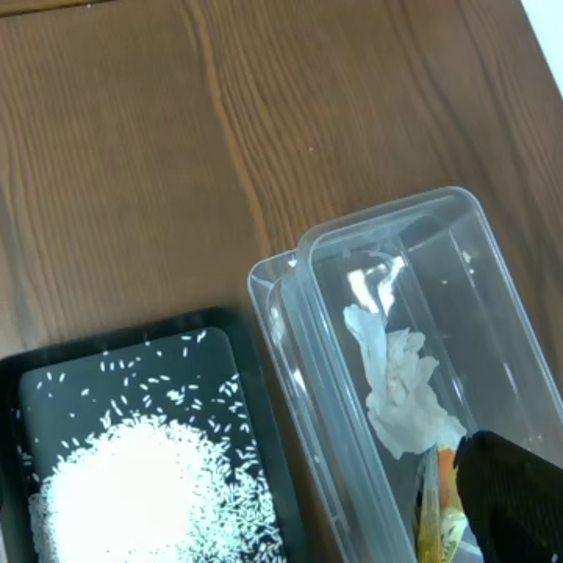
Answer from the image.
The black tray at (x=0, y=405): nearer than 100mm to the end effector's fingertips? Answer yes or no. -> no
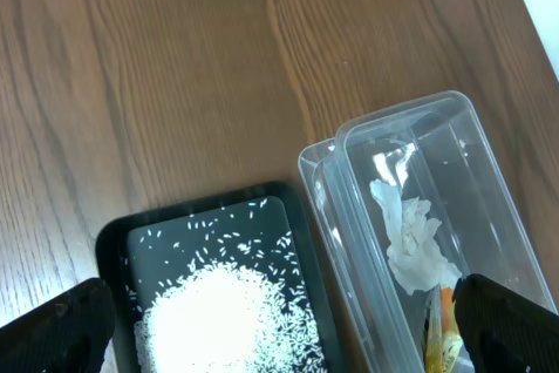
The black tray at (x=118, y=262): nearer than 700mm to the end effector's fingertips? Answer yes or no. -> yes
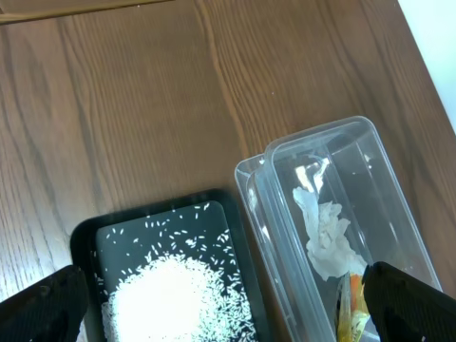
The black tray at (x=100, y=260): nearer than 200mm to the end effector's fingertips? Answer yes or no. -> no
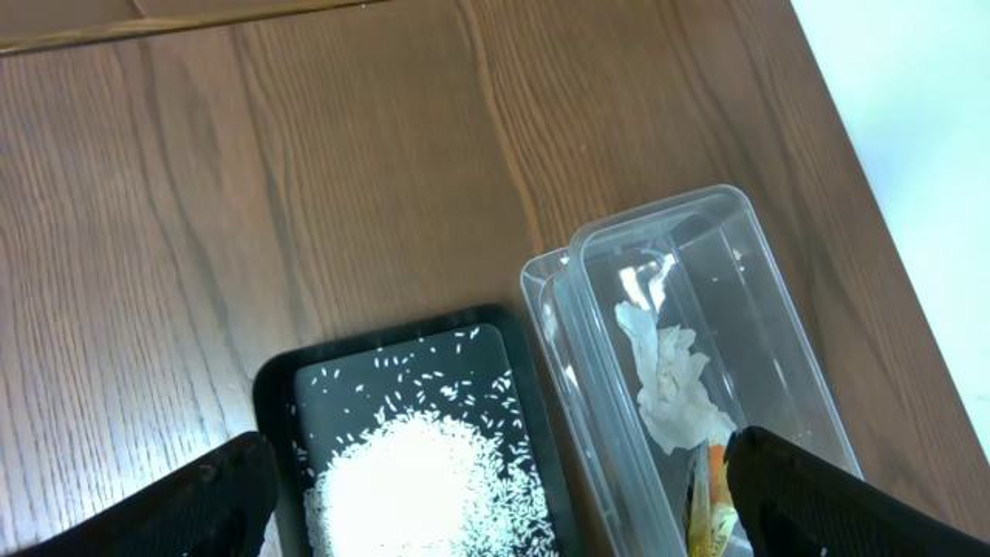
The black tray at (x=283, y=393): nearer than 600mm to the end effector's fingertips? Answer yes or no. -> yes
